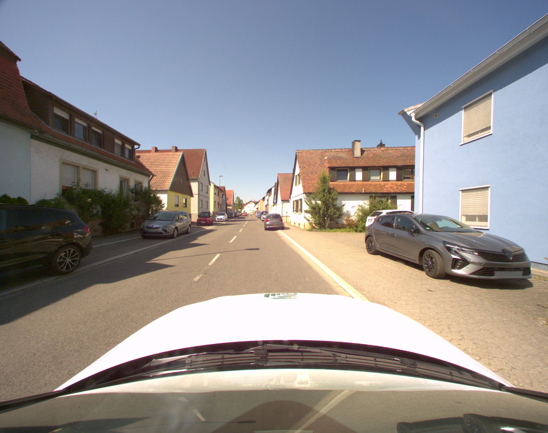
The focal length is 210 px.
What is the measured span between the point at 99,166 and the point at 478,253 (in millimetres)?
16613

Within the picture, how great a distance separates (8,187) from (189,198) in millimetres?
19785

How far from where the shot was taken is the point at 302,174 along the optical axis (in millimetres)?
18810

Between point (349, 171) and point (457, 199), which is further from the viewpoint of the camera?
point (349, 171)

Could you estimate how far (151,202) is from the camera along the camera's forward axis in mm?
15063

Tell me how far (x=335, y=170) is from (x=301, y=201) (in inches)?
162

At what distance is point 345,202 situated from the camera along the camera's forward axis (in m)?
17.2

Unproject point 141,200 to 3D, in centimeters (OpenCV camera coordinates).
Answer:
(-949, -102, 1424)

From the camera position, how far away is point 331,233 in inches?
553

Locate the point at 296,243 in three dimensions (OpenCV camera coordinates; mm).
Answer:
(843, 1285, 9352)

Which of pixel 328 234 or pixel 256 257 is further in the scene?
pixel 328 234

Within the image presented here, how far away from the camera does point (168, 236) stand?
1162 cm

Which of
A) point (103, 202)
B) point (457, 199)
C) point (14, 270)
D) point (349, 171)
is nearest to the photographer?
point (14, 270)

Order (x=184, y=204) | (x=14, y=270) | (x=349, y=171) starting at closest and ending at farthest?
(x=14, y=270) < (x=349, y=171) < (x=184, y=204)

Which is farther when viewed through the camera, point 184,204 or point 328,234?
point 184,204

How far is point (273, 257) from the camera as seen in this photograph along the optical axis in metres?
6.70

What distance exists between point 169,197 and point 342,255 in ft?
64.9

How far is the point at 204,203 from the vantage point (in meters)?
35.8

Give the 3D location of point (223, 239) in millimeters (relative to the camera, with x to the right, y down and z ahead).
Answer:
(-3009, 1333, 11333)

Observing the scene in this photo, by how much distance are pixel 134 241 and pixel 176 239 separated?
6.68ft

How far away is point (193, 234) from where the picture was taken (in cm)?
1435

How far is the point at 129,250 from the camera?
26.5 ft

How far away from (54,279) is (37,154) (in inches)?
290
